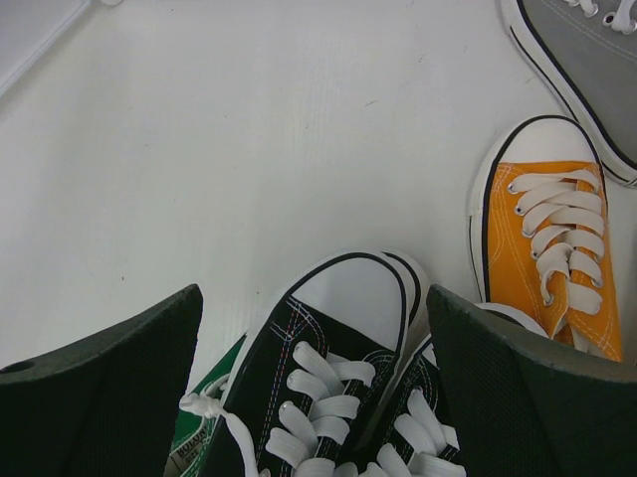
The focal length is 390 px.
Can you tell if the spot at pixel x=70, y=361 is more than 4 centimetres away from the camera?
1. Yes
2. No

1

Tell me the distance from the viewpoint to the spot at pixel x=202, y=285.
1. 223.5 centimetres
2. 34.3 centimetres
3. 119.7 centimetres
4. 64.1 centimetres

2

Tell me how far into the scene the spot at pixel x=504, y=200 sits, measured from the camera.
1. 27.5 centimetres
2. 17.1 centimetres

1

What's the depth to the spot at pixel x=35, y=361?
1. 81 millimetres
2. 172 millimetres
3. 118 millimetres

1

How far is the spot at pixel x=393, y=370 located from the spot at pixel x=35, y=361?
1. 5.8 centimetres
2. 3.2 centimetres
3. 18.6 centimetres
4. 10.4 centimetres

3

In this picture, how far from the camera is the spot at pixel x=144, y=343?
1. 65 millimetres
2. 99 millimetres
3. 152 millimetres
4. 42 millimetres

2

